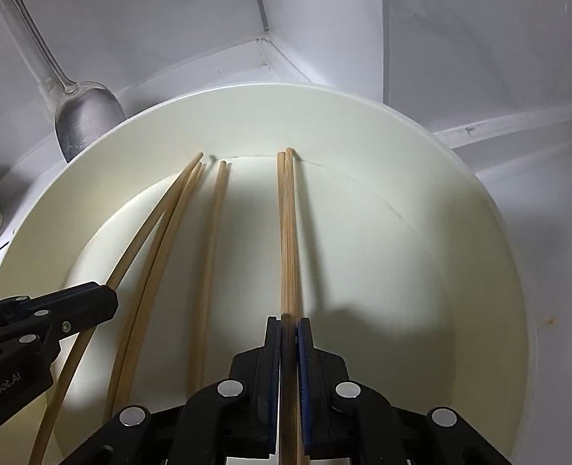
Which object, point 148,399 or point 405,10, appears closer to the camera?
point 405,10

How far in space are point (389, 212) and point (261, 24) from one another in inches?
12.18

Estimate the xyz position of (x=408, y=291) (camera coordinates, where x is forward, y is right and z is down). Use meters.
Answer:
(0.146, 0.062, 0.029)

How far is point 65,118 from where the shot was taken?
0.250 metres

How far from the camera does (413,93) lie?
15.3 centimetres

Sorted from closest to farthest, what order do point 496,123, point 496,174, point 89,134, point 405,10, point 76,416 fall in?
point 405,10
point 76,416
point 496,123
point 496,174
point 89,134

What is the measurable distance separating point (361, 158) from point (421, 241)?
0.190 ft

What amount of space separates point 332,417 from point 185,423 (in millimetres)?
37

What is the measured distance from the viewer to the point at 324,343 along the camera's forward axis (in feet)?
0.460

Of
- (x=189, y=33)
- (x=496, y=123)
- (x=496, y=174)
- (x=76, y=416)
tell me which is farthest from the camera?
(x=189, y=33)

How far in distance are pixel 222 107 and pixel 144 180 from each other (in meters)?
0.083

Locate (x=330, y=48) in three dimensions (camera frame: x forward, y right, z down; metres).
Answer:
(0.191, 0.031, -0.132)

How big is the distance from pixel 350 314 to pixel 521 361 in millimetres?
86

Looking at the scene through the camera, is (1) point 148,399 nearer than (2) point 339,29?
Yes

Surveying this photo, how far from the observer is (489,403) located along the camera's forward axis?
3.21 inches

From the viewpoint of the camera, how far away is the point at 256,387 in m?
0.078

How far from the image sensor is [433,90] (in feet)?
0.506

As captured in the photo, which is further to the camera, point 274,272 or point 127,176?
point 127,176

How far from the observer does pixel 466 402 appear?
0.098m

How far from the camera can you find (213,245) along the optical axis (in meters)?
0.178

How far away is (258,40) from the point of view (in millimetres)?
332

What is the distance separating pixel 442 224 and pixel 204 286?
129mm

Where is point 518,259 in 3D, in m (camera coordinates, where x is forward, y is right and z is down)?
(0.088, 0.083, 0.008)
